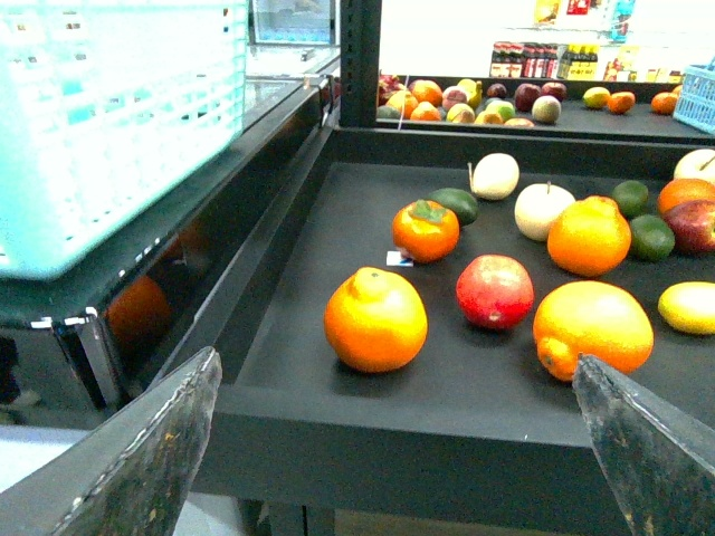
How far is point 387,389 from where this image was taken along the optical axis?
1.306 ft

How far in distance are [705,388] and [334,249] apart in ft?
1.444

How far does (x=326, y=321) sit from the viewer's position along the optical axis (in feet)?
1.338

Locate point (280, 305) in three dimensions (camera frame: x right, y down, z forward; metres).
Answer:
(-0.085, 0.037, 0.497)

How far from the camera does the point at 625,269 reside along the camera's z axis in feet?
1.983

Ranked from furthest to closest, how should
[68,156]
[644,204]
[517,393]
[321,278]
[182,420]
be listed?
[644,204] → [321,278] → [517,393] → [68,156] → [182,420]

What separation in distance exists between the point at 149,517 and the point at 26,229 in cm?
22.1

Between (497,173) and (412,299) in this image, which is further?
(497,173)

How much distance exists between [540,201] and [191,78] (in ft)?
1.614

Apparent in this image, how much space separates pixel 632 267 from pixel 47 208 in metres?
0.660

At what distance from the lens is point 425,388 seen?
1.314 feet

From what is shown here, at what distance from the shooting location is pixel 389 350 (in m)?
0.386

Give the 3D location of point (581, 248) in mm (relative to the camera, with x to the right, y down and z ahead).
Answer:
(283, -30, 558)

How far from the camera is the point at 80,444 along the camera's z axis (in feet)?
0.224

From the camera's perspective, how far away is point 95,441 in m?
0.069

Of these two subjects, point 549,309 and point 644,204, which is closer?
point 549,309

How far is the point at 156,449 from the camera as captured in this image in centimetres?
7.4

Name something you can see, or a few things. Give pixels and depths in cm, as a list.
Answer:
- large orange (377, 318): 38.3 cm
